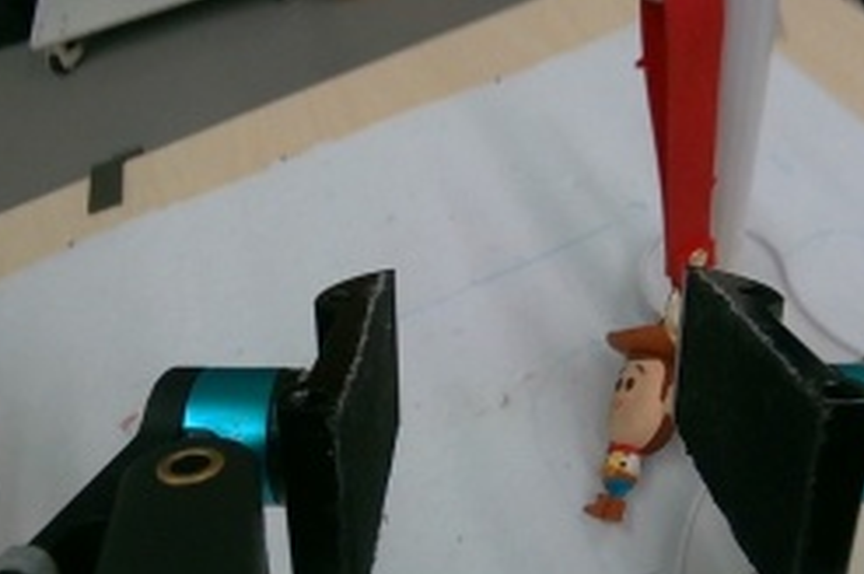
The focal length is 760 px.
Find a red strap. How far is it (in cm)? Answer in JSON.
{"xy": [687, 15], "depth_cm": 19.8}
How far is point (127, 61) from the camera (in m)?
1.829
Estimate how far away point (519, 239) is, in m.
0.351
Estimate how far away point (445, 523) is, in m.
0.272
